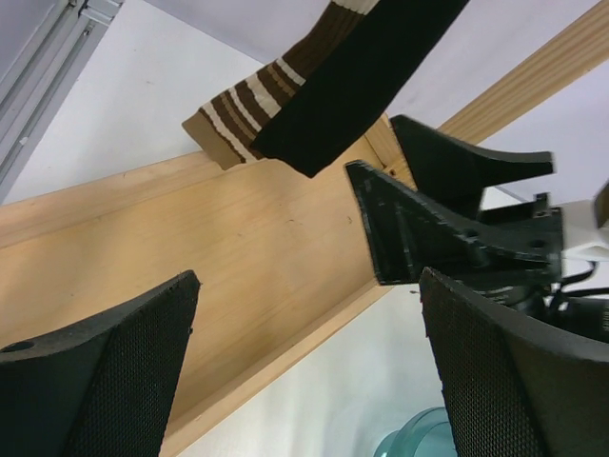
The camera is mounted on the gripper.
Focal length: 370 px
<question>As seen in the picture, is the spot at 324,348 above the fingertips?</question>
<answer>no</answer>
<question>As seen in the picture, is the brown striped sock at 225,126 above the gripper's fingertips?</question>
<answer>yes</answer>
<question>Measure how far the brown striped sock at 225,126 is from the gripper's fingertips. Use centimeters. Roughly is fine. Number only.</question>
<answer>24</answer>
